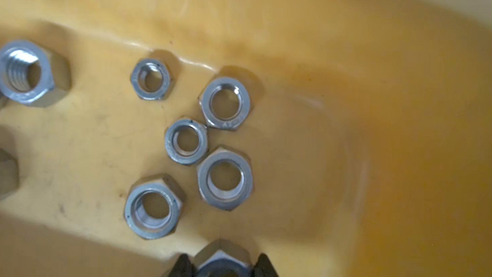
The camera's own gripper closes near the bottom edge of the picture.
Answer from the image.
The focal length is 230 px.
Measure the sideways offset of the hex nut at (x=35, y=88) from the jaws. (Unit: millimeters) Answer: 77 millimetres left
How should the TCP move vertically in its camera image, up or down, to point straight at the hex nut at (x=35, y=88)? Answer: up
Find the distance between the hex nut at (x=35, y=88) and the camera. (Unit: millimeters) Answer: 94 millimetres
